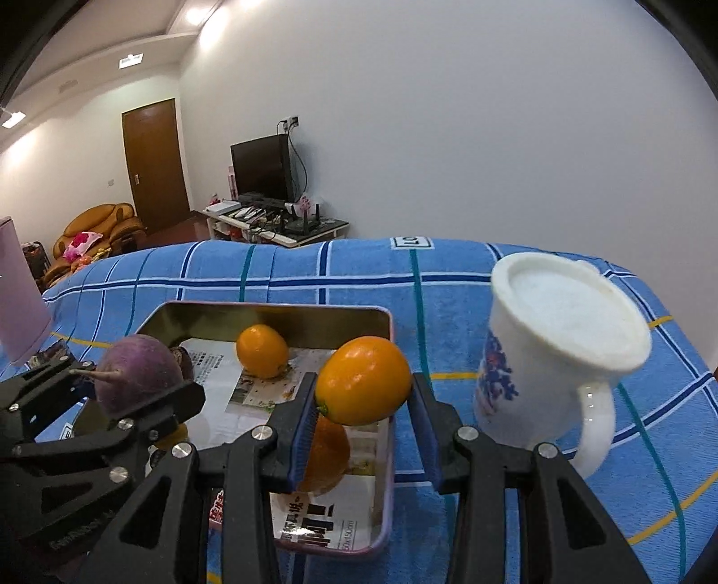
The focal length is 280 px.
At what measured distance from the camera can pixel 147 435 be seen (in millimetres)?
79

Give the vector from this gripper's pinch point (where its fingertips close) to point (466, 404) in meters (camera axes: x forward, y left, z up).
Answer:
(0.044, -0.072, -0.030)

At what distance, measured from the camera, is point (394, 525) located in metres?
0.111

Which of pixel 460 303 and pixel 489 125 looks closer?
pixel 460 303

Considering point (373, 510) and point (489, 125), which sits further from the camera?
point (489, 125)

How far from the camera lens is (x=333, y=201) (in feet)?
4.979

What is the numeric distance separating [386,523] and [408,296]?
0.549 ft

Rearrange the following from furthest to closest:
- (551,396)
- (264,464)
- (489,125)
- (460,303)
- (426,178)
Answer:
(426,178) → (489,125) → (460,303) → (551,396) → (264,464)

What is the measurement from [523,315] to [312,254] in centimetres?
18.6

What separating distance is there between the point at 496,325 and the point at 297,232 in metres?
1.351

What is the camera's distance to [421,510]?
11.6 centimetres

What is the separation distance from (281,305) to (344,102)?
55.77 inches

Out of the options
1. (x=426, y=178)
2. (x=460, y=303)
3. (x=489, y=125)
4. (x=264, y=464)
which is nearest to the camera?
(x=264, y=464)

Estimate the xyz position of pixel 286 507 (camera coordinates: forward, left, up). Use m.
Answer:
(0.116, 0.040, -0.106)

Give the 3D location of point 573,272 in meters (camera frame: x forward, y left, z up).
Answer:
(0.135, -0.134, 0.024)

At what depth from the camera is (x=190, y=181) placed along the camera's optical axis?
3.303 m

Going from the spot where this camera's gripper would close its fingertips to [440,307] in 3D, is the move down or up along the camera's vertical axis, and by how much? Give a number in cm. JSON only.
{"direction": "up", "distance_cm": 3.8}

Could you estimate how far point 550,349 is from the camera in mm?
88

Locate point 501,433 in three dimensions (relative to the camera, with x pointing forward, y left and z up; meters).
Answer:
(0.136, -0.082, -0.073)

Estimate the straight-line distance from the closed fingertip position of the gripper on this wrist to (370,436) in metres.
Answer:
0.049

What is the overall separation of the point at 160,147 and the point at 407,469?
15.710 feet

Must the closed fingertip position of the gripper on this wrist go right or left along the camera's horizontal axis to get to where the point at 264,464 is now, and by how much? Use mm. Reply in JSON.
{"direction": "left", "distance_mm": 29}

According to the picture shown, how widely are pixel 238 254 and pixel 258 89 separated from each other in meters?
2.118

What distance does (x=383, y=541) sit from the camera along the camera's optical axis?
0.239 ft

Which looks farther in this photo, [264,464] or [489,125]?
[489,125]

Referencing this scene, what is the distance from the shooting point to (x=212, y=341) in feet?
0.731

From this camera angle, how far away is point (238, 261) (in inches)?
9.61
